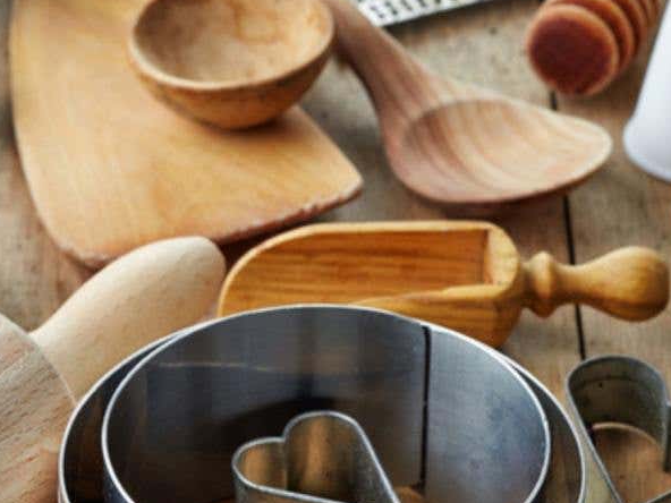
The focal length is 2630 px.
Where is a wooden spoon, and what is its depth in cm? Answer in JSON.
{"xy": [412, 94], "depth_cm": 85.4}
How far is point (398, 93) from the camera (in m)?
0.855
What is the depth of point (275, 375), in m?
0.698
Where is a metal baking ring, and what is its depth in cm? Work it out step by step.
Position in the image: (357, 377)
Opposite edges: (102, 450), (548, 457)
Size in pixels = √((548 - 102)² + (457 - 450)²) = 446 px
Physical size ≈ 11.7 cm
Distance from the camera = focal length × physical size / size in pixels = 2630 × 11.7 / 446 = 69.0 cm
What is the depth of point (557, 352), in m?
0.774
